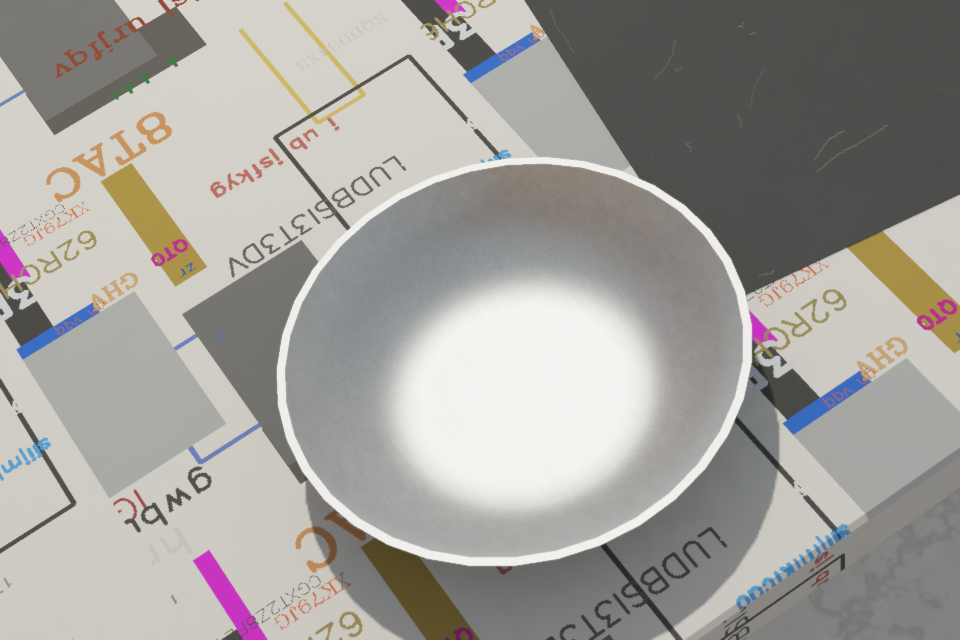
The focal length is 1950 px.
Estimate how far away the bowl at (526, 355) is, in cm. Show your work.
Physical size ≈ 17.3 cm
Edge pixels: (300, 465), (729, 258)
Apparent size = √((729 - 300)² + (465 - 258)²) = 476 px
Distance = focal length · physical size / apparent size = 1950 · 17.3 / 476 = 70.9 cm
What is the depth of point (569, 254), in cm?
75.6
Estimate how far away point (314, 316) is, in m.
0.737
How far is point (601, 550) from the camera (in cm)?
69.7
